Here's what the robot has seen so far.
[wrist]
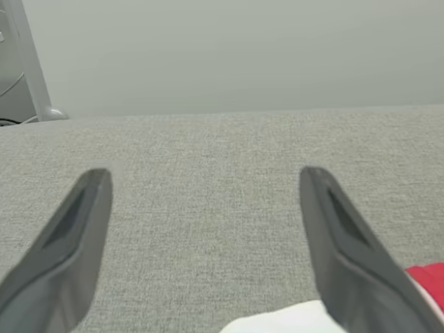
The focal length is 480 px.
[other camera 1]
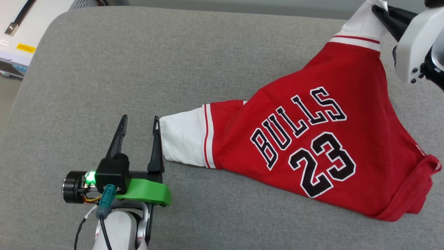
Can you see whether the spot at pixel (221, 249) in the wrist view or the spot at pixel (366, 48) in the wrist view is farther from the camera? The spot at pixel (366, 48) in the wrist view.
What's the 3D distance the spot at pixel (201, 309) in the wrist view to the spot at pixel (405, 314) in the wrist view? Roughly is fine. 17 centimetres.
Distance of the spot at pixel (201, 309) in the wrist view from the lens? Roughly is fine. 23 centimetres.
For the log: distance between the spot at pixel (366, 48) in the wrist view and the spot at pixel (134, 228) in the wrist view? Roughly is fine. 45 centimetres.
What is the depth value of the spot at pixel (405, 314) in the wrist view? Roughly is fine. 7 centimetres.
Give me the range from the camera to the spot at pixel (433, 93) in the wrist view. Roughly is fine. 65 centimetres.
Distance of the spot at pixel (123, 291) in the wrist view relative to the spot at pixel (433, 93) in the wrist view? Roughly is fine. 55 centimetres.
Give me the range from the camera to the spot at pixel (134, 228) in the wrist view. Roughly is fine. 28 centimetres.
